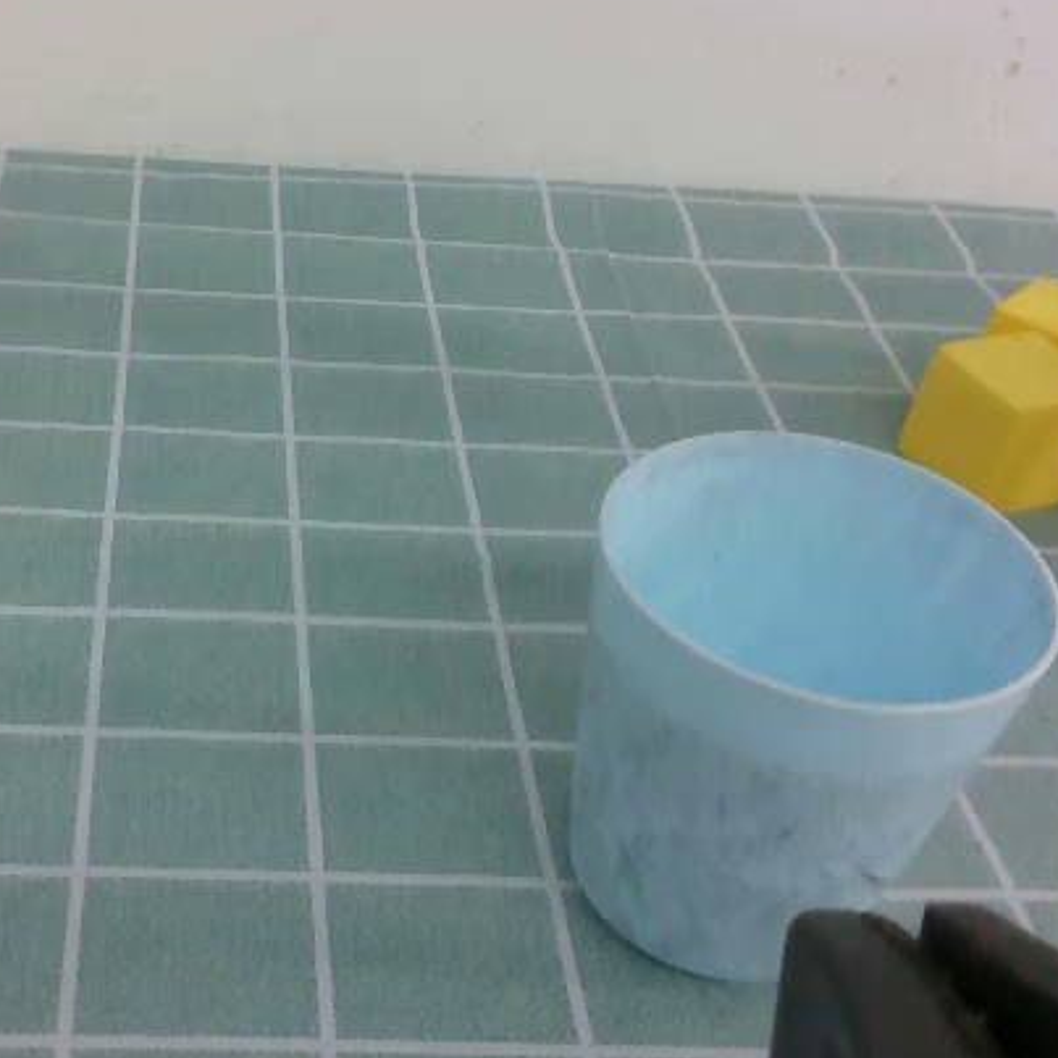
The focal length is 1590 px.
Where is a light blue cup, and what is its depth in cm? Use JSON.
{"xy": [807, 697], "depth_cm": 25.2}
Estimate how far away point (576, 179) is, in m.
0.589
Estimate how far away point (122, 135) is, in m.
0.576
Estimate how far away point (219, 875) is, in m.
0.319
